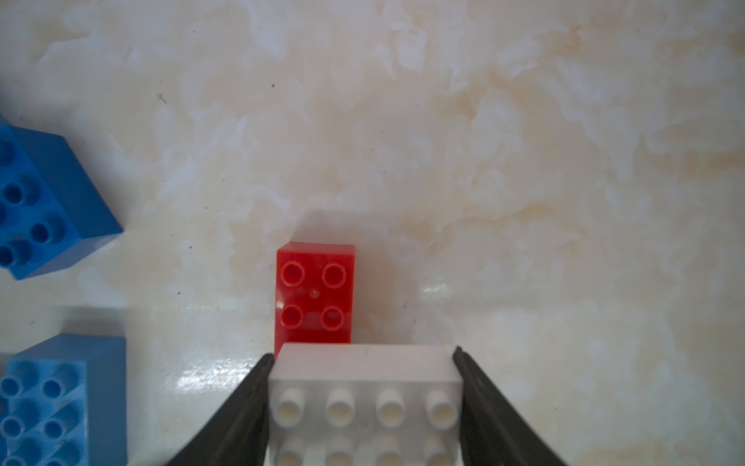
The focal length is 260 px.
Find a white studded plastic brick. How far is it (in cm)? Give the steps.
Location: (366, 403)
Opposite edges: (269, 404), (461, 404)
Span in the image = 461 - 269 = 192 px
Physical span ≈ 5.7 cm
Distance = focal length × physical span / span in the image = 260 × 5.7 / 192 = 7.7 cm
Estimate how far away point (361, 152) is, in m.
0.123
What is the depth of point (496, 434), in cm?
6.4
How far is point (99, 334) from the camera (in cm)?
12.5
